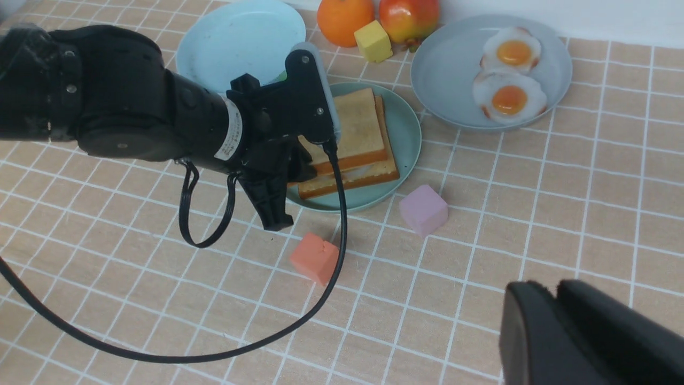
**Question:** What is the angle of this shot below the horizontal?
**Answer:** 56°

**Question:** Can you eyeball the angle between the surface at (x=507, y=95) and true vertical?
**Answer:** 85°

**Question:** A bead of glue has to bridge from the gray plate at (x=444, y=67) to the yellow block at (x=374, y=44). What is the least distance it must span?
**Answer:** 3.6 centimeters

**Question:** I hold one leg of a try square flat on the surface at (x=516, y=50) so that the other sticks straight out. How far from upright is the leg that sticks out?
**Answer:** 5°

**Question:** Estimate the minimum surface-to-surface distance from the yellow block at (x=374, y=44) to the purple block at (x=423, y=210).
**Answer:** 22.5 centimeters

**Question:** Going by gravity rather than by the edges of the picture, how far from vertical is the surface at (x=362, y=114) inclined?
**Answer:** 86°

